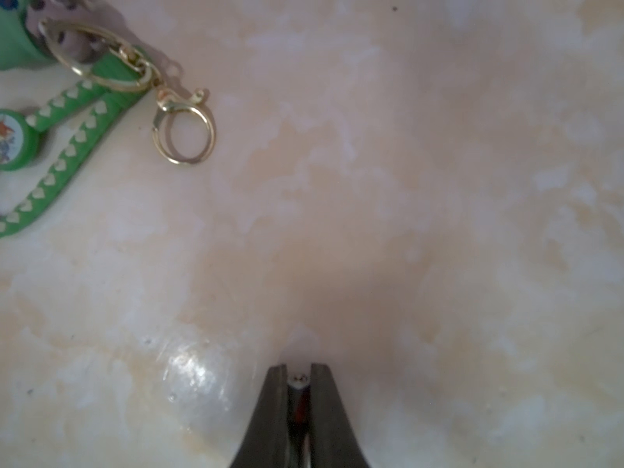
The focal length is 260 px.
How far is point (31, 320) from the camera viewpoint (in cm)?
9.9

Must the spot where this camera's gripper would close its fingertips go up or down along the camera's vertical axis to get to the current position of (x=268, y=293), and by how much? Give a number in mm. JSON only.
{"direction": "up", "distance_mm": 28}

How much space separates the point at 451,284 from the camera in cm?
10.3

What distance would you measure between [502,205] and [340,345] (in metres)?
0.079

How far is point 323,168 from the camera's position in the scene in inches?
4.10

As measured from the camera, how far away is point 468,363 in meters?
0.103

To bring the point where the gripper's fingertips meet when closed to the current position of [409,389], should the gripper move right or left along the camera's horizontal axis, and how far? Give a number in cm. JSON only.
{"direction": "right", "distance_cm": 4.2}

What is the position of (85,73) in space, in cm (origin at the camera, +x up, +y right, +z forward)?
(5.1, -7.8, 8.4)

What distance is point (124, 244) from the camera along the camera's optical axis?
0.101 meters

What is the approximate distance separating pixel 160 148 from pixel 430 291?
4.62 inches

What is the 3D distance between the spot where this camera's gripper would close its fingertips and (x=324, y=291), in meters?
0.031

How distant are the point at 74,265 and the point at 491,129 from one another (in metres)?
0.172

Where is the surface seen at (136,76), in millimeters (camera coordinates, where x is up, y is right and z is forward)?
(56, -66, 94)

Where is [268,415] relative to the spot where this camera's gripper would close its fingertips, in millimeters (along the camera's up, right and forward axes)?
(5, -6, -26)

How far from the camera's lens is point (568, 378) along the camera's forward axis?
0.103 metres

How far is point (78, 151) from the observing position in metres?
0.096

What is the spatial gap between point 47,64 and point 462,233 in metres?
0.179

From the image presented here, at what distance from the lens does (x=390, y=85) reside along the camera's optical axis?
0.106m

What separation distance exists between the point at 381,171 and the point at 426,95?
3.3 cm

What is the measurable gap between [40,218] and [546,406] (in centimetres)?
20.7

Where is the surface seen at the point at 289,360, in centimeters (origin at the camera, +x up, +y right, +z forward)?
(-4.6, -0.9, 10.1)

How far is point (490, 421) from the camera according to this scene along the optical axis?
102 mm
